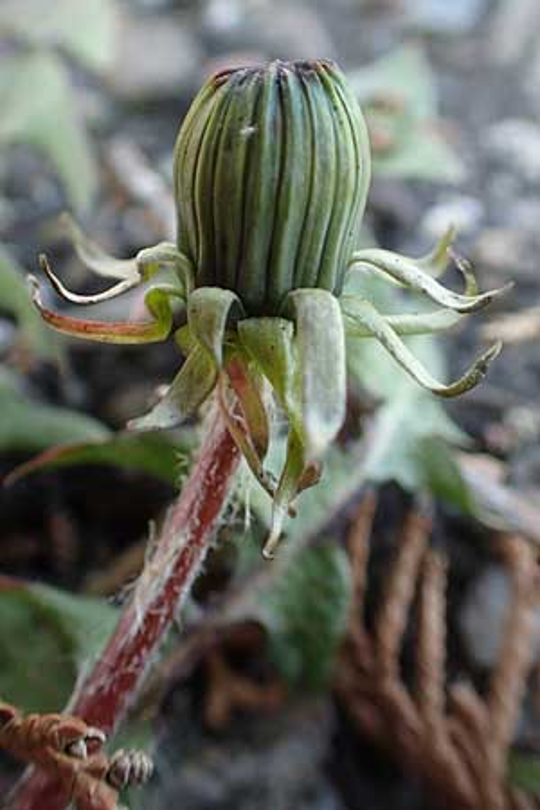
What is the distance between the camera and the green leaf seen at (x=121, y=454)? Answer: 136 millimetres
